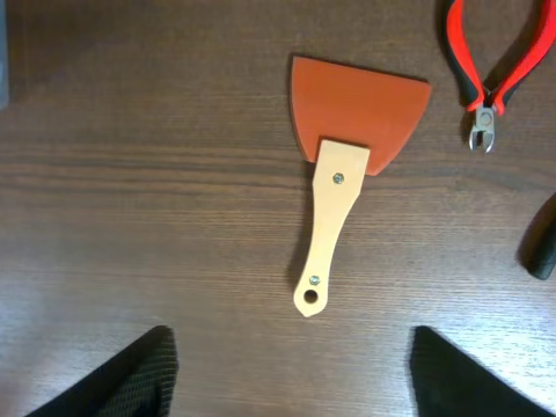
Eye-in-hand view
[INFO] vertical end effector jog to the orange scraper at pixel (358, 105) in wrist frame (millimeters; use signs: + is up): 26
[INFO] end effector to the orange scraper axial (millimeters): 198
[INFO] the orange scraper left/right of gripper: right
